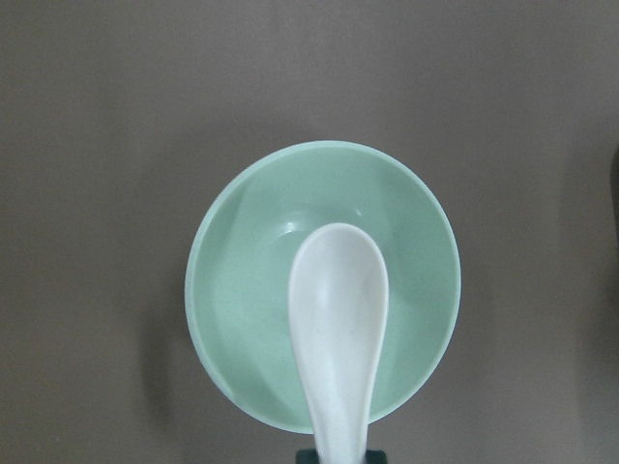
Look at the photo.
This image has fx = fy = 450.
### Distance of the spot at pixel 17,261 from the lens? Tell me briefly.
Roughly 21.2 centimeters from the viewpoint.

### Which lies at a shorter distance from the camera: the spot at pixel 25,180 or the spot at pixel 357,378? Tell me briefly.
It's the spot at pixel 357,378.

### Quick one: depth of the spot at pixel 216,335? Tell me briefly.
The camera is 20.5 centimeters from the spot at pixel 216,335.

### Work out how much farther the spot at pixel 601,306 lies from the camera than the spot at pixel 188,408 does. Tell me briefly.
Around 9.2 centimeters, I think.

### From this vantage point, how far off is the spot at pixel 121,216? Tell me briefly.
22.6 centimeters from the camera.

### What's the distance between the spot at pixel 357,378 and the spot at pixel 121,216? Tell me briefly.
14.6 centimeters

